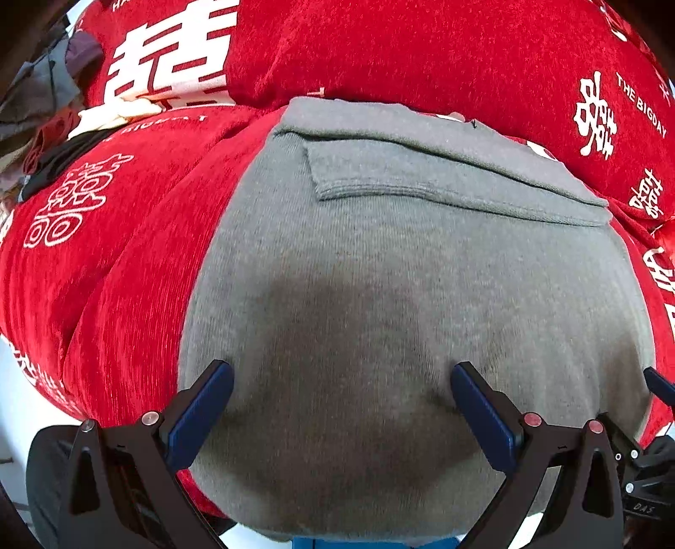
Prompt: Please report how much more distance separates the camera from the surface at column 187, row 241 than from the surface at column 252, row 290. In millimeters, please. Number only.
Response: 26

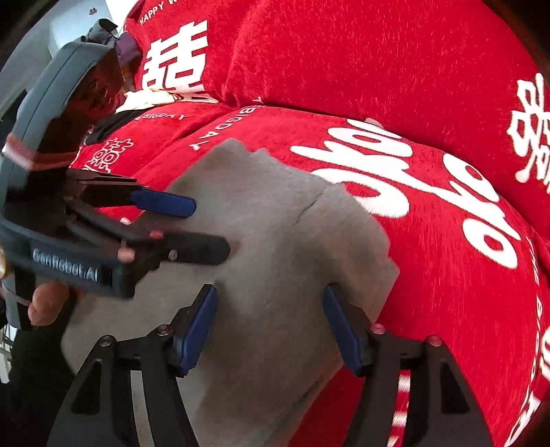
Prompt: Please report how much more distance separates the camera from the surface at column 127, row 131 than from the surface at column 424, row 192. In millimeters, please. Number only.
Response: 236

